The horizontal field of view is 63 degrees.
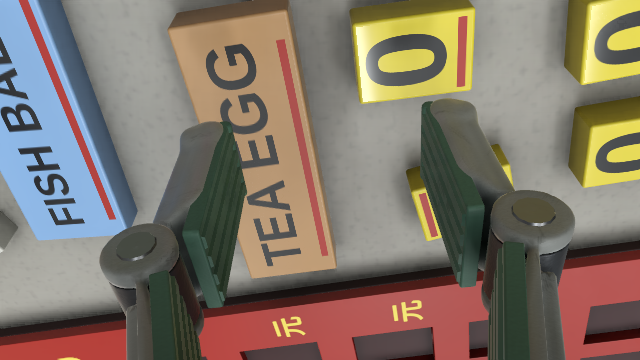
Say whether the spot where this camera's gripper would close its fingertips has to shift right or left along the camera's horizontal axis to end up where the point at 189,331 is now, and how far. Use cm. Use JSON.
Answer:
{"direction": "left", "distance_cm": 2.8}

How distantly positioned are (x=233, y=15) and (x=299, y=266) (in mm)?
115

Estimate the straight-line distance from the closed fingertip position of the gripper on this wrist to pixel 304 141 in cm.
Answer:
6.2

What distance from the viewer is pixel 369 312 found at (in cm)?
26.0

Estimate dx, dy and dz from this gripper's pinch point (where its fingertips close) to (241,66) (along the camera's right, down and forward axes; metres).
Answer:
(-0.029, -0.037, 0.042)

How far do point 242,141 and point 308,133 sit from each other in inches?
0.98

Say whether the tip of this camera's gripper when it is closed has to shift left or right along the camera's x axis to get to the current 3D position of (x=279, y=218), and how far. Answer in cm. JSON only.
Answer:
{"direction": "left", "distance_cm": 2.0}

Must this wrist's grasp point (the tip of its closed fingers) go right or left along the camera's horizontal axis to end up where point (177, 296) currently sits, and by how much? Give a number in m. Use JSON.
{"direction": "left", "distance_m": 0.029}

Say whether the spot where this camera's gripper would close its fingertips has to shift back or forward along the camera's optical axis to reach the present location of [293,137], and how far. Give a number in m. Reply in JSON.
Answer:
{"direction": "forward", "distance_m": 0.059}

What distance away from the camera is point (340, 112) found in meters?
0.21

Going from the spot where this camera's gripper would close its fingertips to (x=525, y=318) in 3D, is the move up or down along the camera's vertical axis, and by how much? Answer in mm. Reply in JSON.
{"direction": "down", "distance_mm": 23}

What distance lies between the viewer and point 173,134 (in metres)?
0.21

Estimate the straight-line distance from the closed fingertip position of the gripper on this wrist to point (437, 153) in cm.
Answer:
2.9

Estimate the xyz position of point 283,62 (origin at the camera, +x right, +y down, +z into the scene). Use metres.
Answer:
(-0.012, -0.040, 0.178)

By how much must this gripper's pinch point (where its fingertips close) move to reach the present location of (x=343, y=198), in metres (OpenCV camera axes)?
(0.008, 0.009, 0.098)

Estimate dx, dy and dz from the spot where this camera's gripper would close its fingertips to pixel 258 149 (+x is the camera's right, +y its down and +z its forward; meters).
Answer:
(-0.026, -0.010, 0.062)

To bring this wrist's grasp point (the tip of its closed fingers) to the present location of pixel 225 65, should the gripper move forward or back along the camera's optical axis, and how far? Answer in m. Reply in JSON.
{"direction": "forward", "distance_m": 0.041}

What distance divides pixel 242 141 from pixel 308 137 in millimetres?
25

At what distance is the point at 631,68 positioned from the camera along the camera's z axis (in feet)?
0.60

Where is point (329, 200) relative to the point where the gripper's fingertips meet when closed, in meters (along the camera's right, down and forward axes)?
(0.001, 0.010, 0.098)
